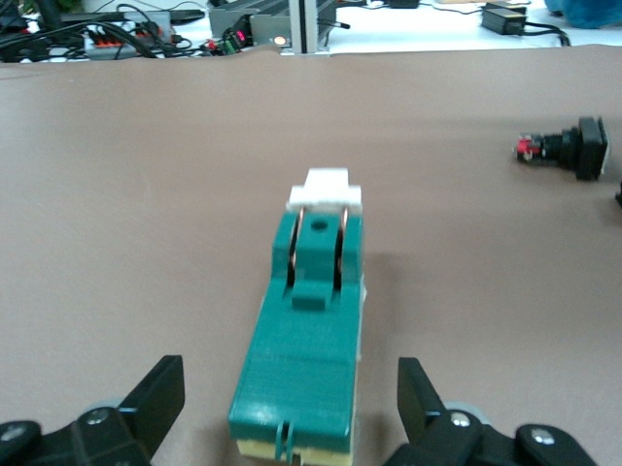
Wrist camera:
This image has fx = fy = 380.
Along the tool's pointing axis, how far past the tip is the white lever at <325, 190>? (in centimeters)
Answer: 4.8 centimeters
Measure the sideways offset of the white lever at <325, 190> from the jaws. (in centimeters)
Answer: right: 1.6 centimeters
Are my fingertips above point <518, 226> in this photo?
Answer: no
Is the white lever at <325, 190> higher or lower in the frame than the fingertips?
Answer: higher
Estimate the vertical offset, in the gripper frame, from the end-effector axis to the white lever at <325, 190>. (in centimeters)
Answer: up: 8.4 centimeters
